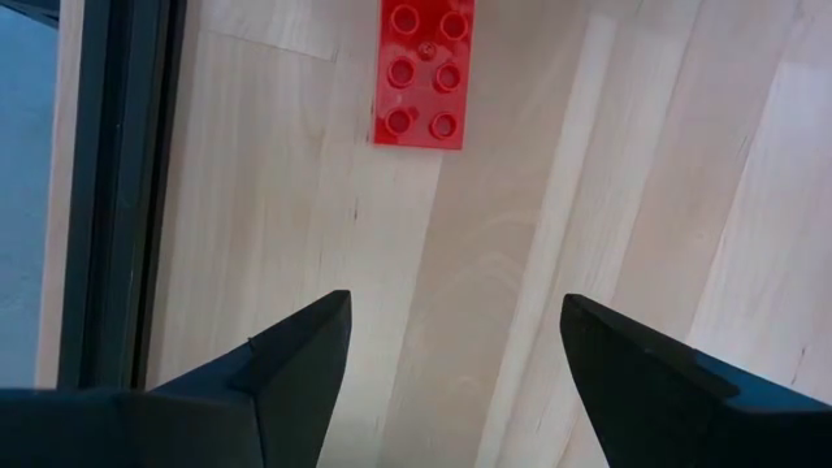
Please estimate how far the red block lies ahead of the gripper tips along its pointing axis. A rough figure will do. 6 cm
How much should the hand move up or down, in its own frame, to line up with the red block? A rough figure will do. up: 6 cm
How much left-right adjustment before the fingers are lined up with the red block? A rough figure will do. left: 1 cm
